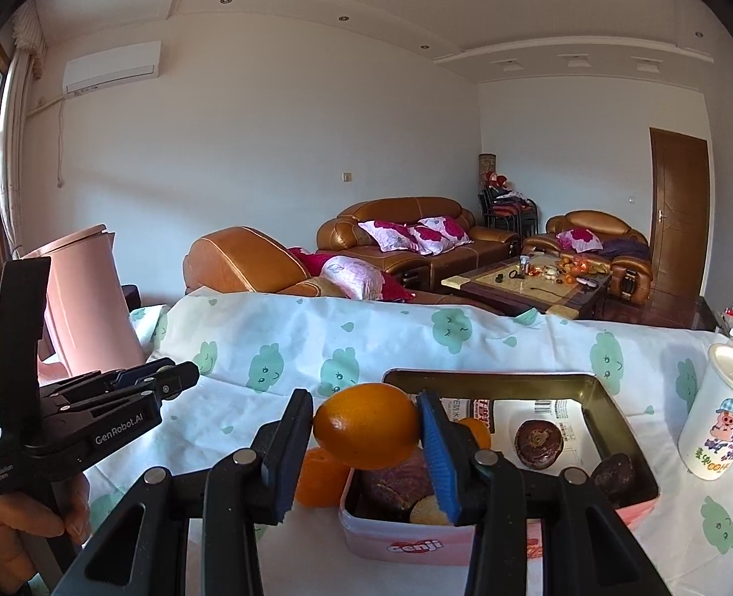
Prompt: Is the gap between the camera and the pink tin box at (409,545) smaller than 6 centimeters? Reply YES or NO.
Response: NO.

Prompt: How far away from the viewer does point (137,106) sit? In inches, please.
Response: 58.7 inches or so.

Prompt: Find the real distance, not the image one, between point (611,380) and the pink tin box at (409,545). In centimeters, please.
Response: Around 25.8 centimeters.

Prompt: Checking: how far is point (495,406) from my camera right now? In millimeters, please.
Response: Depth: 253 millimeters.

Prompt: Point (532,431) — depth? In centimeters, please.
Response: About 19.6 centimeters from the camera.

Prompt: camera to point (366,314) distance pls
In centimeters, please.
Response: Around 34.1 centimeters.

